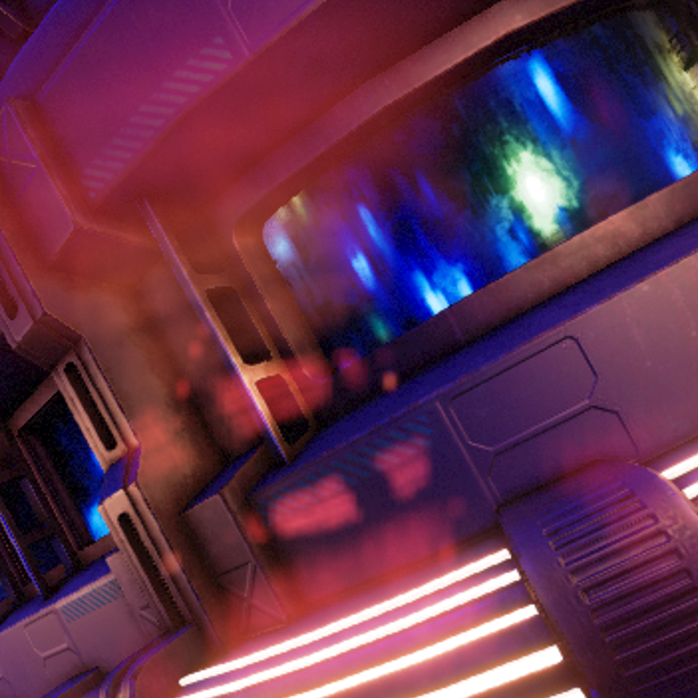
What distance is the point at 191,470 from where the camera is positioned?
348 centimetres

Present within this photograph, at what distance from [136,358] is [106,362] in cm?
22

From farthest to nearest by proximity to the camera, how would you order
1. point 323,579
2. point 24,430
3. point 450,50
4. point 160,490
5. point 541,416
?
point 24,430
point 450,50
point 160,490
point 323,579
point 541,416

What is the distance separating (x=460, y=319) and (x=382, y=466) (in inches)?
36.0

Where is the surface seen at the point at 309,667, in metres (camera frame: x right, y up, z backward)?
(-0.16, -1.26, -2.33)

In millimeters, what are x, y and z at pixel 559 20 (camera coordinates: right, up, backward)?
(1050, 1615, -3707)

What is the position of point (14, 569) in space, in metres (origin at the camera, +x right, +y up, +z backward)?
(-3.19, -2.10, -5.54)

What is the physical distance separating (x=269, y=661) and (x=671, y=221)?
2842 millimetres

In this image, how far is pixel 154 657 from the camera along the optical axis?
2.79 metres

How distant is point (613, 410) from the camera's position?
2.70 m

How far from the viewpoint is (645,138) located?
12.3 ft

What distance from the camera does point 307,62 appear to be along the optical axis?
322cm

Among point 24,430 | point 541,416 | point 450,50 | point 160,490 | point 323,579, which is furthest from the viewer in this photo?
point 24,430

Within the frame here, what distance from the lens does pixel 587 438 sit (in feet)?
8.81

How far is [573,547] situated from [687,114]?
2.81 meters

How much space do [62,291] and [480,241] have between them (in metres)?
2.25

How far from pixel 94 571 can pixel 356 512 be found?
2.50 metres

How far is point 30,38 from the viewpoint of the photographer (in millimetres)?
3585

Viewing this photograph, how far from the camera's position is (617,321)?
9.04 ft

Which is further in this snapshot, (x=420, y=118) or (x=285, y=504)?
(x=420, y=118)

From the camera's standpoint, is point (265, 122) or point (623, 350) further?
point (265, 122)

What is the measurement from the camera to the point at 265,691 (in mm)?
2390

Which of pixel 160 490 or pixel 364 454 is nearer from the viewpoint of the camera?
pixel 364 454
